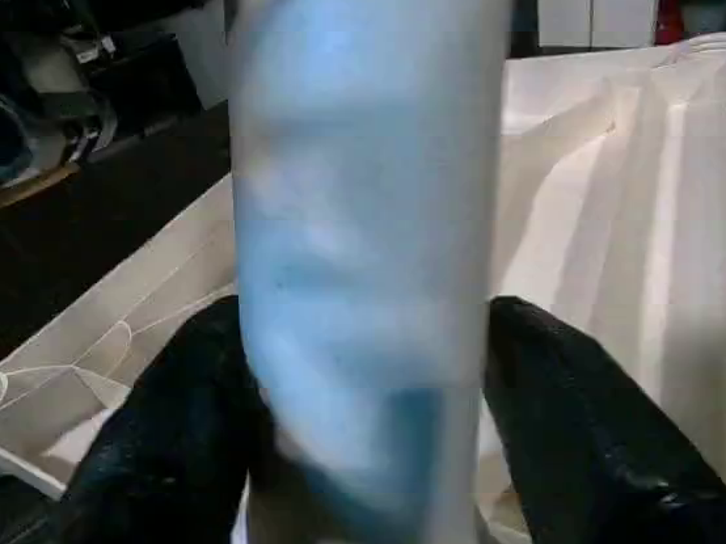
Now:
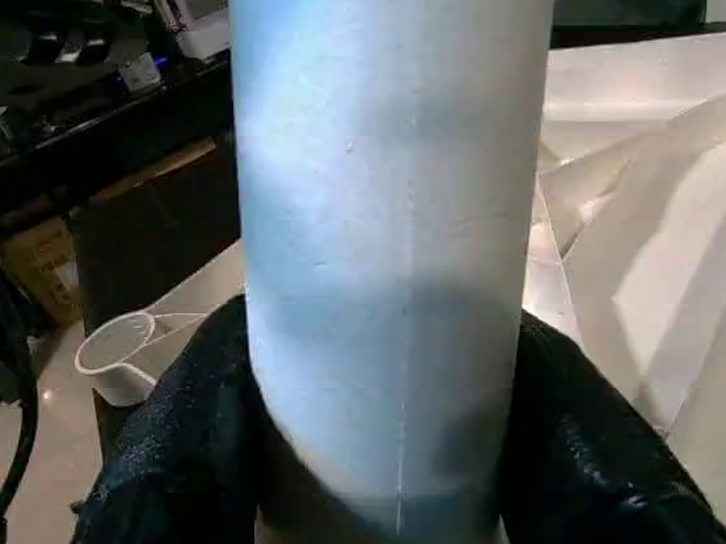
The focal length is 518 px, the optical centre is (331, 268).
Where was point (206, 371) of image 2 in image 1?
on the gripper
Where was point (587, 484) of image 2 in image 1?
on the gripper
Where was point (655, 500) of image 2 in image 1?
on the gripper
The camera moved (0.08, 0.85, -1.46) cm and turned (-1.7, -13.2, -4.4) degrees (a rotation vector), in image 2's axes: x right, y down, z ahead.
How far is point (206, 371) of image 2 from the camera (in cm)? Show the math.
Same point in image 1: it moves with the camera, so can't triangulate
Estimated depth ~ 7.8 cm
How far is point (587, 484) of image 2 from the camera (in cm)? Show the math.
Same point in image 1: it moves with the camera, so can't triangulate
Estimated depth ~ 6.4 cm
